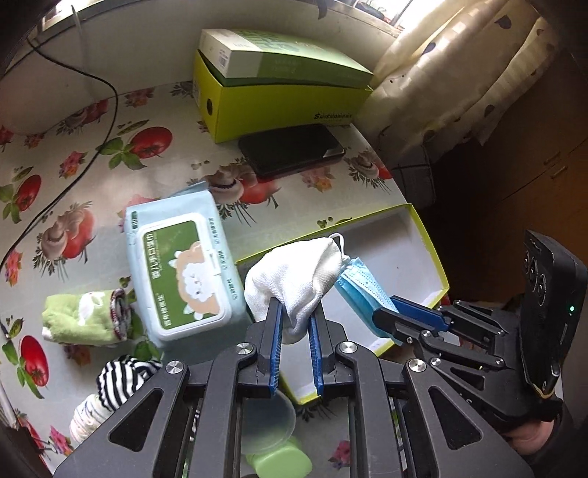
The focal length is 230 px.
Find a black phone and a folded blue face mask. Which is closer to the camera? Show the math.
Black phone: pixel (290, 150), depth ≈ 31.1 cm
Folded blue face mask: pixel (360, 286), depth ≈ 17.6 cm
Compare the depths: 17.6 < 31.1
Answer: folded blue face mask
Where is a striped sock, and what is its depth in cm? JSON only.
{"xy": [121, 379], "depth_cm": 12.1}
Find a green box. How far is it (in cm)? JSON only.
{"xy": [283, 99], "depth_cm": 26.4}
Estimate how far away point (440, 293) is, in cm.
29.2
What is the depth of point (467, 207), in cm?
74.0
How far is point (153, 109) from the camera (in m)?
0.275
